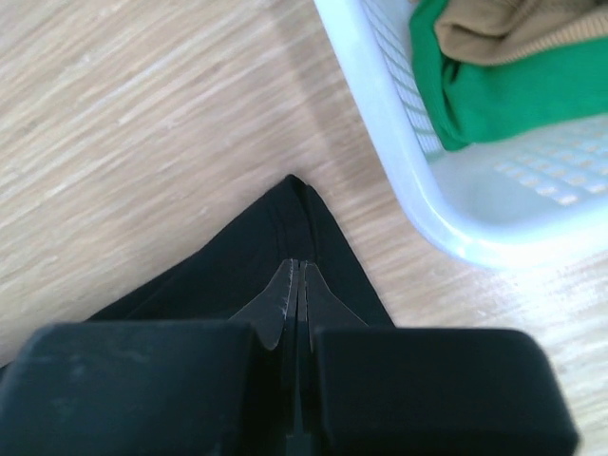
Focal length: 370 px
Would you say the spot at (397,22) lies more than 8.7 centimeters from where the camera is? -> yes
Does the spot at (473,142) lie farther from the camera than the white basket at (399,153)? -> yes
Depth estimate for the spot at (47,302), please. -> Roughly 29.1 centimeters.
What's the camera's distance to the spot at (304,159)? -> It's roughly 23.7 centimeters from the lens.
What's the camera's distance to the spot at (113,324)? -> 3.4 centimeters, roughly.
